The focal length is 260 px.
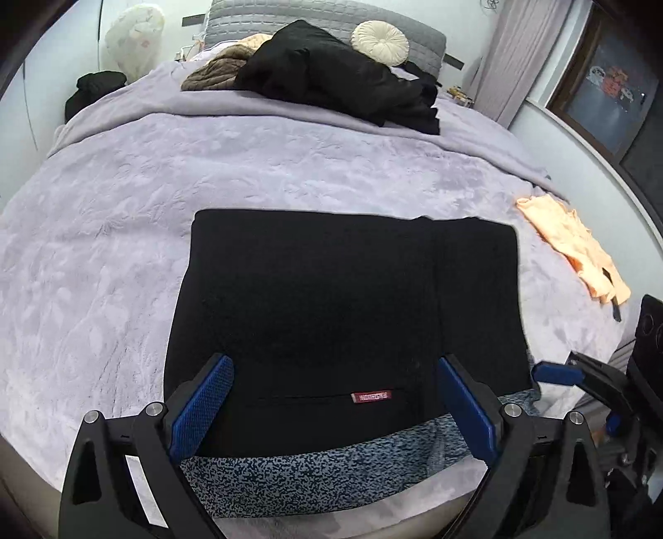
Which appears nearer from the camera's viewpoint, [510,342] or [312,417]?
[312,417]

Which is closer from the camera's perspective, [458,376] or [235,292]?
[458,376]

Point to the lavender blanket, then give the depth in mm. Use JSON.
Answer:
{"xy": [124, 248], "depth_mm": 191}

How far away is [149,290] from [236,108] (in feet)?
1.26

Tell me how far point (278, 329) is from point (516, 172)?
75.0 centimetres

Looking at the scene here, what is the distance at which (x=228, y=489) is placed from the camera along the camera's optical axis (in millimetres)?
84

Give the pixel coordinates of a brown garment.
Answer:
(216, 70)

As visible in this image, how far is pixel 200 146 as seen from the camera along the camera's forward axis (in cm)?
30.2

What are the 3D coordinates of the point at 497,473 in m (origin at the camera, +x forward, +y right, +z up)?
(0.040, 0.041, -0.048)

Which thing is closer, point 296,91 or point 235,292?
point 235,292

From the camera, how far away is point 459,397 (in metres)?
0.08

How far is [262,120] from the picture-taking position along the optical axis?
367mm

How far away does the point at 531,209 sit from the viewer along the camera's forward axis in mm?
423

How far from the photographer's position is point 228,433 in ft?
0.33

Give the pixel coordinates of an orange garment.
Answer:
(571,245)

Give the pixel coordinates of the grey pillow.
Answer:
[289, 16]

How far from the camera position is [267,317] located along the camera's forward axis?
0.465 feet

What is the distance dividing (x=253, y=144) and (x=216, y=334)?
303 mm

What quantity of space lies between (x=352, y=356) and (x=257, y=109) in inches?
18.03

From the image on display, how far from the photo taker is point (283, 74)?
346 mm

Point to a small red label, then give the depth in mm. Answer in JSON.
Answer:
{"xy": [370, 396], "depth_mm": 131}

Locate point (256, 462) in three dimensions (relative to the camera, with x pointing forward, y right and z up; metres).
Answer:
(0.095, -0.036, -0.085)
